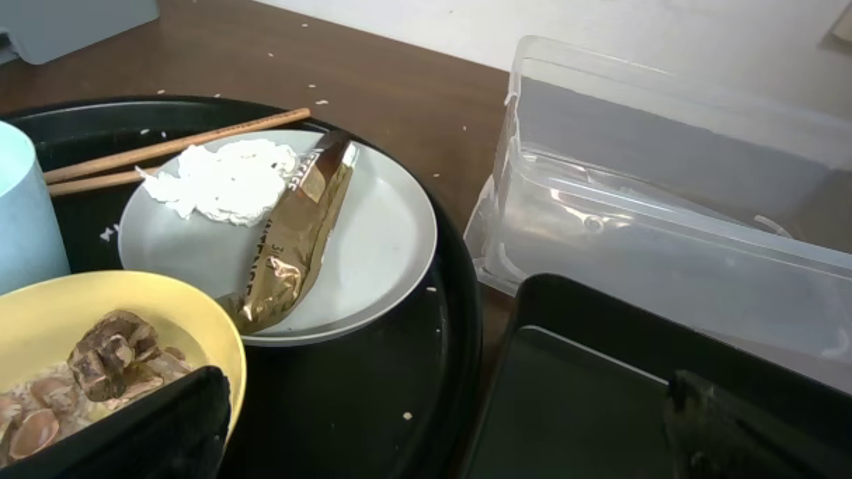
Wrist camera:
1. Suppose the wrapper stays put and the gripper edges left from the camera's view. Does the gap between them shrink?
A) no
B) yes
B
2. With pixel x growing to the right, is the wrapper's x-coordinate smaller or larger than the gripper's in the camera image?
A) smaller
B) larger
A
